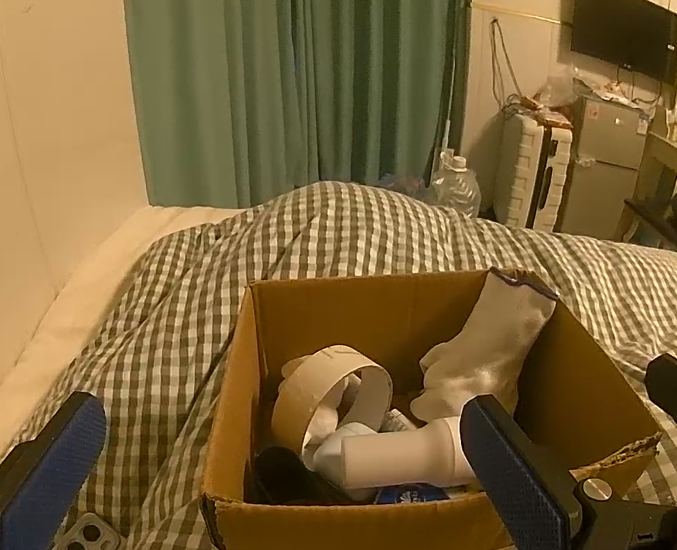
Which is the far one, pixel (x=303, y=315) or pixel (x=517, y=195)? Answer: Pixel (x=517, y=195).
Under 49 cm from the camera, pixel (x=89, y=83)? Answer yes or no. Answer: No.
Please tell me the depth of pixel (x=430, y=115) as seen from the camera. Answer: Around 232.7 cm.
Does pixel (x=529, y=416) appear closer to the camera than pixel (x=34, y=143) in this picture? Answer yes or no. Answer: Yes.
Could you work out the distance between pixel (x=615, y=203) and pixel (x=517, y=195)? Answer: Around 58.1 cm.
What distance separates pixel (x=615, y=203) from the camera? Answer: Around 192.1 cm.
